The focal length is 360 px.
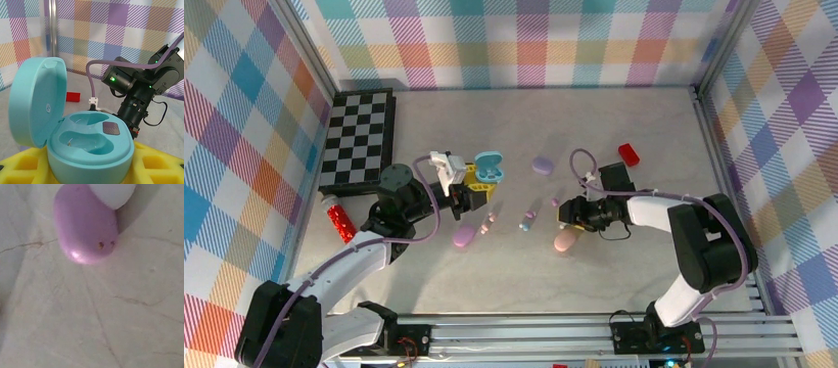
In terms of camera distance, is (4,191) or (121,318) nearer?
(121,318)

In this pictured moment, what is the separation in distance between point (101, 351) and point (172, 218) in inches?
1.72

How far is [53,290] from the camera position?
119 millimetres

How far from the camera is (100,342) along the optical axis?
10.7cm

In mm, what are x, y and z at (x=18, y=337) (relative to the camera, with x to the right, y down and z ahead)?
(-28, 23, 136)

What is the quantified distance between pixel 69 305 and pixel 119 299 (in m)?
0.02

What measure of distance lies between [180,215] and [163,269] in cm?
1.3

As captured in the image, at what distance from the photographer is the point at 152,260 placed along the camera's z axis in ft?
0.30

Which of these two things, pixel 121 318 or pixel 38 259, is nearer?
pixel 121 318

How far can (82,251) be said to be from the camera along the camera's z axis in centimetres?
9.2

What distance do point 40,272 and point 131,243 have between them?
40 mm

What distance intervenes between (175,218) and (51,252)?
46 millimetres

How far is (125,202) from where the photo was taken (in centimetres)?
9.6

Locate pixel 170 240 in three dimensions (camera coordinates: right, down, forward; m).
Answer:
(0.019, -0.008, 0.088)

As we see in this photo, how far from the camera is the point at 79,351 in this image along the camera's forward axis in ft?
0.37

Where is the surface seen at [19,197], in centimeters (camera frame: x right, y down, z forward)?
(-2.5, -2.6, 12.7)

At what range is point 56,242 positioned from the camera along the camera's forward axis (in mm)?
116

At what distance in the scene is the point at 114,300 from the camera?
0.10m

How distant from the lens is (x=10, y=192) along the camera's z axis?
5.15 inches

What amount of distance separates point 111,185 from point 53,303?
0.05m

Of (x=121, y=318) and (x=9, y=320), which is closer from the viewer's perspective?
(x=121, y=318)
